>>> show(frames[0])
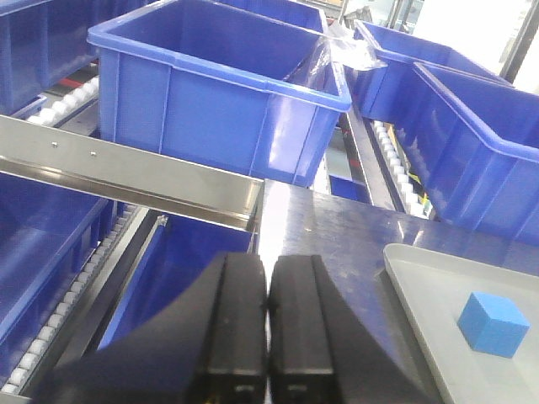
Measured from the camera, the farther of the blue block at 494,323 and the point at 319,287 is the blue block at 494,323.
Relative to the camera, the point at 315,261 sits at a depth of 11.1 cm.
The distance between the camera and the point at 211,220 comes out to 64.0 cm.
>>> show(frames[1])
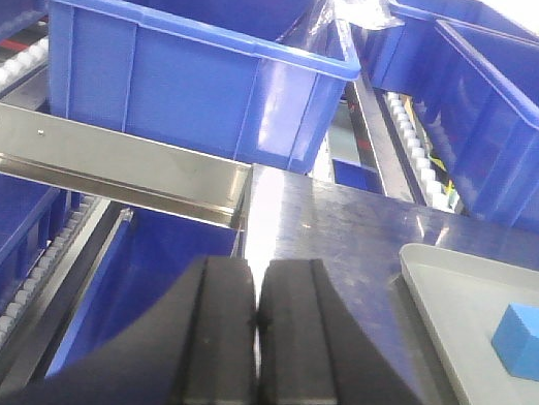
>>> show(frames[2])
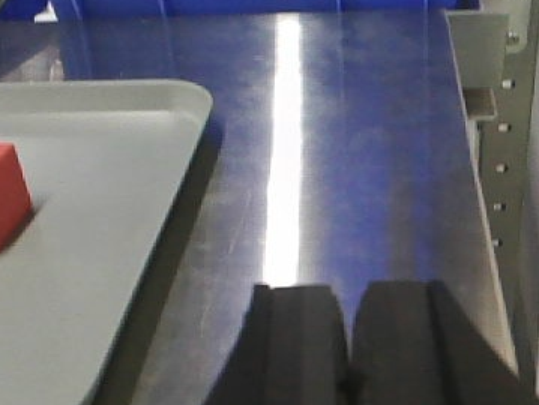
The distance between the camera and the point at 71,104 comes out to 43.7 cm.
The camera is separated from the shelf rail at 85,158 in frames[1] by 58.7 cm.
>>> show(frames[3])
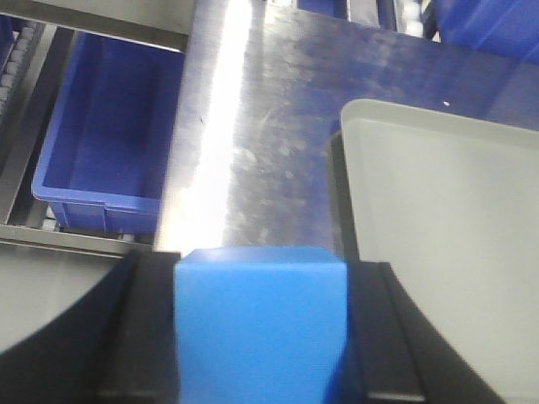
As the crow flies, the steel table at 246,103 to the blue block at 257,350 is 33.2 cm.
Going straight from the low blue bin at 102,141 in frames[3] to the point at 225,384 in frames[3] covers 102.7 cm.
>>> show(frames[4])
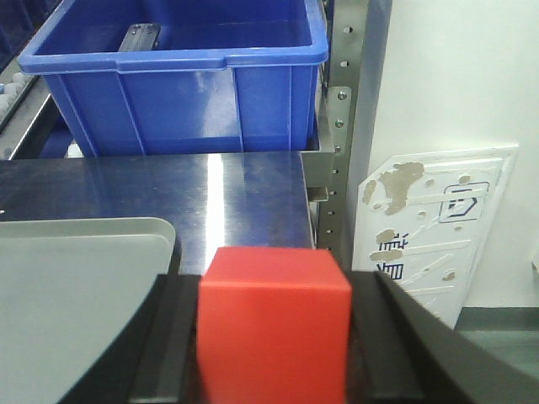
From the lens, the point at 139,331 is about 8.3 cm away.
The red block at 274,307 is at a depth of 8.6 cm.
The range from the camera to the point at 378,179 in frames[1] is 72.4 cm.
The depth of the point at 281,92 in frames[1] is 55.6 cm.
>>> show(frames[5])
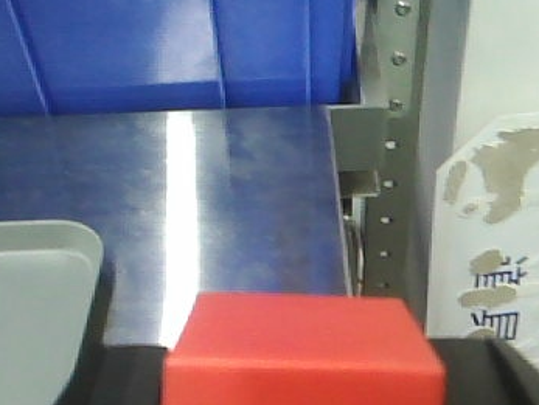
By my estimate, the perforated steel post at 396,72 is 72.4 cm from the camera.
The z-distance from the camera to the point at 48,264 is 44.8 cm.
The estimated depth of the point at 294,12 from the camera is 53.1 cm.
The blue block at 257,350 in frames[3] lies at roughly 9.3 cm from the camera.
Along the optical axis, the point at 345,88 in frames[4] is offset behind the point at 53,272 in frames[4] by 26.7 cm.
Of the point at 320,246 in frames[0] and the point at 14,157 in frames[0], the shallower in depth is the point at 320,246 in frames[0].
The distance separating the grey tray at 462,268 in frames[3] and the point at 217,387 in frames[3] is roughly 29.6 cm.
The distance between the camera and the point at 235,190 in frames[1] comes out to 60.4 cm.
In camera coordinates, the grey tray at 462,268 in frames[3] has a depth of 35.1 cm.
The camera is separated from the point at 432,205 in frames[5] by 90.6 cm.
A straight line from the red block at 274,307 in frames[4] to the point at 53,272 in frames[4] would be 38.2 cm long.
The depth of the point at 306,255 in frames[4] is 10.6 cm.
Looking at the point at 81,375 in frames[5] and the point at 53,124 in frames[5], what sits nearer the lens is the point at 81,375 in frames[5].
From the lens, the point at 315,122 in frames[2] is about 41.5 cm away.
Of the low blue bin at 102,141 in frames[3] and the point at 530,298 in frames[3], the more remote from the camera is the low blue bin at 102,141 in frames[3].
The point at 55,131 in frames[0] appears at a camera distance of 58.6 cm.
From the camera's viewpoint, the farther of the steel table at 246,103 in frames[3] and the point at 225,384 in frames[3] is the steel table at 246,103 in frames[3].
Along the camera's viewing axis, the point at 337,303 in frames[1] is 10.0 cm out.
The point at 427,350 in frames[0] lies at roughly 32.4 cm from the camera.
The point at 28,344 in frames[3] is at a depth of 7.7 cm.
